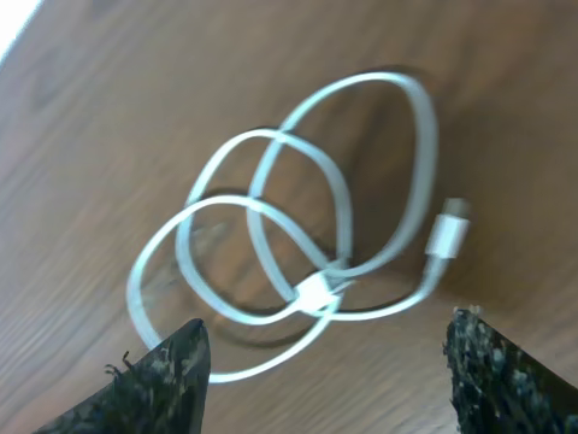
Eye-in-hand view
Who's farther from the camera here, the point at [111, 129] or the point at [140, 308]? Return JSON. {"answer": "point at [111, 129]"}
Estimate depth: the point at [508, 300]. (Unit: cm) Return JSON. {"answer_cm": 14.0}
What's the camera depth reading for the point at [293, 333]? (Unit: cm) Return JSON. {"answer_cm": 18.5}
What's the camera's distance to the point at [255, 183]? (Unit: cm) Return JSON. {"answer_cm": 20.9}
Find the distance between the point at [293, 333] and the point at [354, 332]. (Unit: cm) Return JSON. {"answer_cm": 3.1}
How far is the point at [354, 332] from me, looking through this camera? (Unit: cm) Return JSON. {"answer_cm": 17.0}
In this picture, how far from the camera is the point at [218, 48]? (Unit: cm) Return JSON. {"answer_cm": 24.0}
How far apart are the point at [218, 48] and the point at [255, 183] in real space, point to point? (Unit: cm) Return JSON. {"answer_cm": 9.3}
